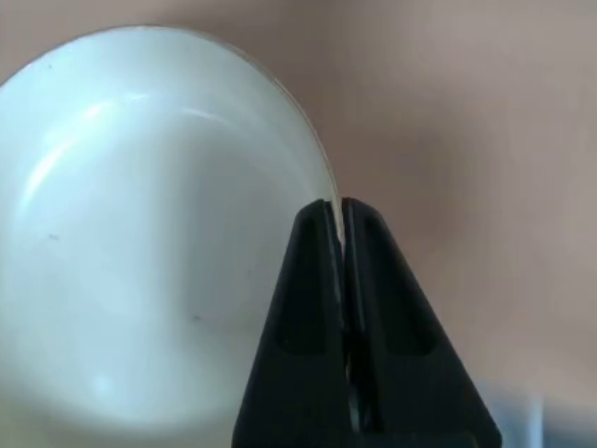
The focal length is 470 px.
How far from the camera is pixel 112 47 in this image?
0.15 metres

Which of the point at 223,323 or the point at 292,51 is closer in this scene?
the point at 223,323

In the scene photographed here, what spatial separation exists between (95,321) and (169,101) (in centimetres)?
7.9

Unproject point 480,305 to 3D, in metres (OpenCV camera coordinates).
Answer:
(0.065, 0.029, 0.165)

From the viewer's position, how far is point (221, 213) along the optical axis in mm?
153

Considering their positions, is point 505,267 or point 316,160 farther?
point 505,267

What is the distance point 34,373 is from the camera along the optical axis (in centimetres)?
15.5

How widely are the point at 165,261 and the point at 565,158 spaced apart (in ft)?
0.48

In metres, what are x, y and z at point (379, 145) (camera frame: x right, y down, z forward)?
(0.032, -0.031, 0.185)

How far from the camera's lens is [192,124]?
0.512 ft

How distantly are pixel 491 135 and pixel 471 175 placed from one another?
0.02 meters

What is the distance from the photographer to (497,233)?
0.17 meters

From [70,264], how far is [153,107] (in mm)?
62

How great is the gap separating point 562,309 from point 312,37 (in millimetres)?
146

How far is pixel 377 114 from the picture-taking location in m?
0.19

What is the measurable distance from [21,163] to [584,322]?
201 mm

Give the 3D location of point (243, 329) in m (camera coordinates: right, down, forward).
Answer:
(-0.018, 0.034, 0.148)

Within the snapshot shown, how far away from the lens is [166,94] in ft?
0.51

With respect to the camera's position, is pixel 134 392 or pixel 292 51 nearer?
pixel 134 392

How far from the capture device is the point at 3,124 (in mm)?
155

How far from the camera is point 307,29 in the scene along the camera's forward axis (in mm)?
204
